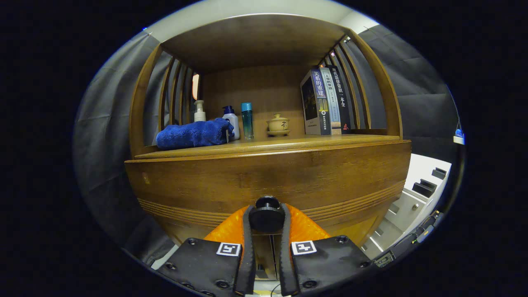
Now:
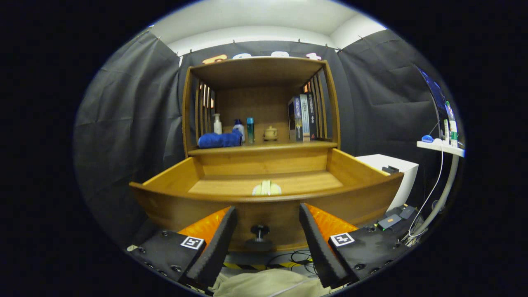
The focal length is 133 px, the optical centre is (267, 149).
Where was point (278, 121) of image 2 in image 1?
[288, 109]
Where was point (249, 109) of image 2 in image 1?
[247, 94]
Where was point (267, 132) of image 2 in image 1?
[273, 123]
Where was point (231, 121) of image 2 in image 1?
[220, 110]
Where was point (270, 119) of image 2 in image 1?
[277, 106]
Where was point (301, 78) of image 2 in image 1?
[317, 50]
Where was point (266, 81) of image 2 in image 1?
[268, 54]
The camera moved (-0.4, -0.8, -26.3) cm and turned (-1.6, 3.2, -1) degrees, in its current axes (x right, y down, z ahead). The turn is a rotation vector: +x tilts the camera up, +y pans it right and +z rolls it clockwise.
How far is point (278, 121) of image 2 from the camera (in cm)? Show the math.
Same point in image 1: (288, 109)
Lens distortion: too large to triangulate
Depth by eye ≈ 78.7 cm
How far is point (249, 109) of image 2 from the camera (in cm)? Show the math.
Same point in image 1: (247, 94)
Lens distortion: too large to triangulate
Depth by eye ≈ 76.9 cm
